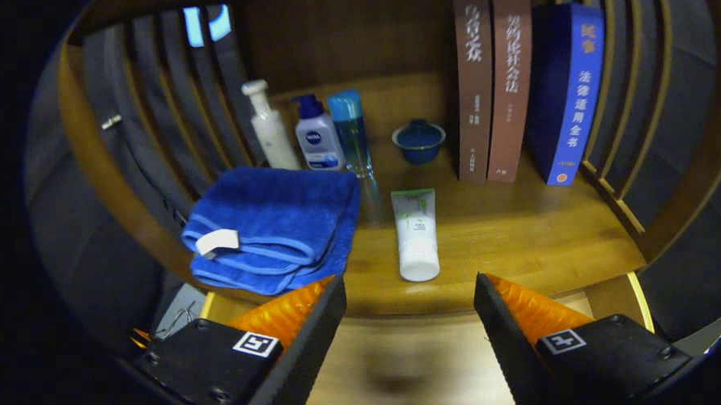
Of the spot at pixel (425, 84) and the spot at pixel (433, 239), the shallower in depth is the spot at pixel (433, 239).
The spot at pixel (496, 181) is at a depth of 0.312m.
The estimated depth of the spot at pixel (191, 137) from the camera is 0.278m.
